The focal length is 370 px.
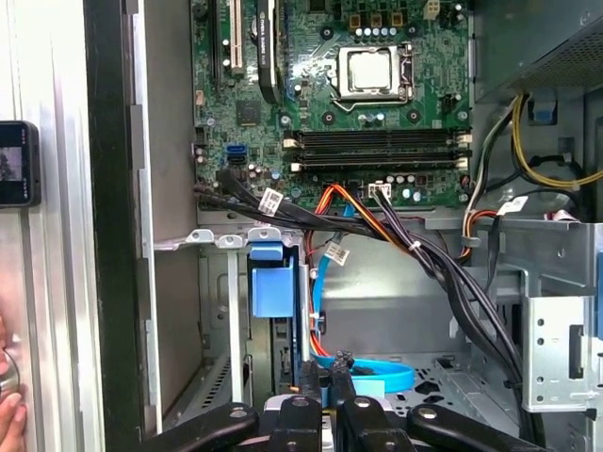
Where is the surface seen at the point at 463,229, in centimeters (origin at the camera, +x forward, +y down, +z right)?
(34.0, -0.1, 14.8)

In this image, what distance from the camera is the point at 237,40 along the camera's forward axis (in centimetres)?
31.7

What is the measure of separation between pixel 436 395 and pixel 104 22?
0.325 meters

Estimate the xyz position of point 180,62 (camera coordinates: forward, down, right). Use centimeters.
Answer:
(29.9, -13.6, -9.8)

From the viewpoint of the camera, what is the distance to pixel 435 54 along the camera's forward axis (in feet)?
1.069

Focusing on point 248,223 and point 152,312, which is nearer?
point 152,312

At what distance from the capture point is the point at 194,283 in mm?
334

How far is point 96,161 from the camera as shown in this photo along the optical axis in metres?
0.177

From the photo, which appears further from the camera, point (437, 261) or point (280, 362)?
point (437, 261)

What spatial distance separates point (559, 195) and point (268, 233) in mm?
258

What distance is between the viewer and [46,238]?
1.173 feet

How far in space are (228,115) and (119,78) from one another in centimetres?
16.0

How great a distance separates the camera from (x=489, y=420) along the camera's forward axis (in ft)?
0.796

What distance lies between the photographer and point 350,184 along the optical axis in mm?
306

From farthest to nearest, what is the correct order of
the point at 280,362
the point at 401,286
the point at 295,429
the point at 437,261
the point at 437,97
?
the point at 401,286, the point at 437,97, the point at 437,261, the point at 280,362, the point at 295,429

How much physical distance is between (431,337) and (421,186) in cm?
14.4

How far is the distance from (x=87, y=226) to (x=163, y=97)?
17.3cm

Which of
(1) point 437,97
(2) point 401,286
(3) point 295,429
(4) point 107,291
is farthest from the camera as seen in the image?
(2) point 401,286

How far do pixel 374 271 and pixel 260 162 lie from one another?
0.146m

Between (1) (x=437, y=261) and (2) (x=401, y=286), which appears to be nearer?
(1) (x=437, y=261)

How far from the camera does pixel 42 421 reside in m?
0.367

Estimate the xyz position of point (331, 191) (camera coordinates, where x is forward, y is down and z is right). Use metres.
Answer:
(0.298, -0.031, 0.024)

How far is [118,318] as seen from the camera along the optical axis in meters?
0.181
